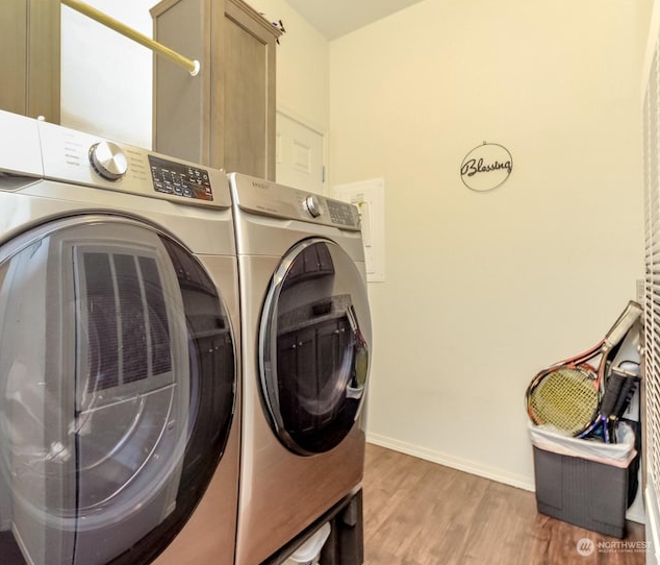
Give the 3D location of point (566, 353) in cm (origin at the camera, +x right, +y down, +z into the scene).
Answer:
(119, 36, 187)

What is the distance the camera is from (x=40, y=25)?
87 cm

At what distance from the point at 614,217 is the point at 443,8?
155cm

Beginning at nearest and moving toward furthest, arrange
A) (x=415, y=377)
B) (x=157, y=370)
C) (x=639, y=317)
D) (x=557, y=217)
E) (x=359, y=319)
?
(x=157, y=370)
(x=359, y=319)
(x=639, y=317)
(x=557, y=217)
(x=415, y=377)

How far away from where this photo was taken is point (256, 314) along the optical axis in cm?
82

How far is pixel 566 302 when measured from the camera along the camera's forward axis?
6.13 ft

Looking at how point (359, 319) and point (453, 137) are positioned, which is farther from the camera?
point (453, 137)

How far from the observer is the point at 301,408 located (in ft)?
3.06

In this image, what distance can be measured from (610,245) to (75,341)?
2.11 meters

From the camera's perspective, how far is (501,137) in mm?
2037

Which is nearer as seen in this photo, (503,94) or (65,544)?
(65,544)

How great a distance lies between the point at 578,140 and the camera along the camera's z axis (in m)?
1.84

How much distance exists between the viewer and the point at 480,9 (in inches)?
82.2

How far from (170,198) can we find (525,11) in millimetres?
2218

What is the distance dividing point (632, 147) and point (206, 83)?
1867mm

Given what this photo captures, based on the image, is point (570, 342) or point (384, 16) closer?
point (570, 342)

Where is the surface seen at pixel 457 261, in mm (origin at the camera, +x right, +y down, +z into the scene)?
(745, -125, 2176)

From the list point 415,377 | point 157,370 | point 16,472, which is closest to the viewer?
point 16,472

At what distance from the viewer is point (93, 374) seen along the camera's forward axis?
23.1 inches

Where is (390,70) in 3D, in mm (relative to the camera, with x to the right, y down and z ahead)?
(396, -1380, 2425)

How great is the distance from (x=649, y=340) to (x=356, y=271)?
3.24ft

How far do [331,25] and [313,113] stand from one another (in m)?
0.59

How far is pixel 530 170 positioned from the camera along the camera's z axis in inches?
77.0
